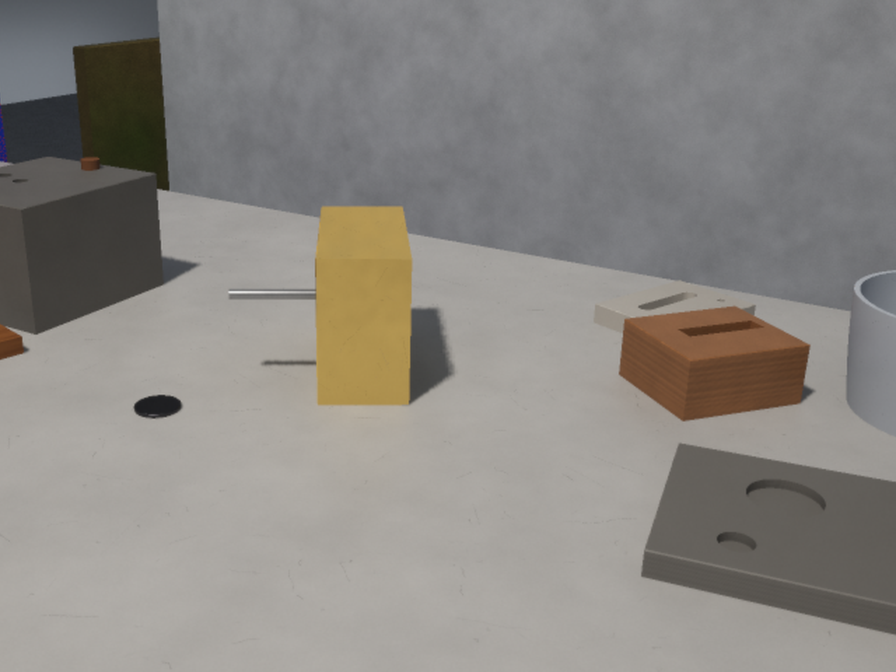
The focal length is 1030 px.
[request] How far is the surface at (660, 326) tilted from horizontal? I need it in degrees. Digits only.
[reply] 0
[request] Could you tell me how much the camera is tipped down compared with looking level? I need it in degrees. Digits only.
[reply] 21
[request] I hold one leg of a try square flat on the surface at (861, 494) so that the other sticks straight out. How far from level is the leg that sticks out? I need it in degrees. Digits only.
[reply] 90
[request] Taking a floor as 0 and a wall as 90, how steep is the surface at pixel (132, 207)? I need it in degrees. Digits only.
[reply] 90
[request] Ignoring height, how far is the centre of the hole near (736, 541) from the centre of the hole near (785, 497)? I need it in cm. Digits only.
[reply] 4
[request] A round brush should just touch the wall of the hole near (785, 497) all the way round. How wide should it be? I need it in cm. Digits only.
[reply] 3
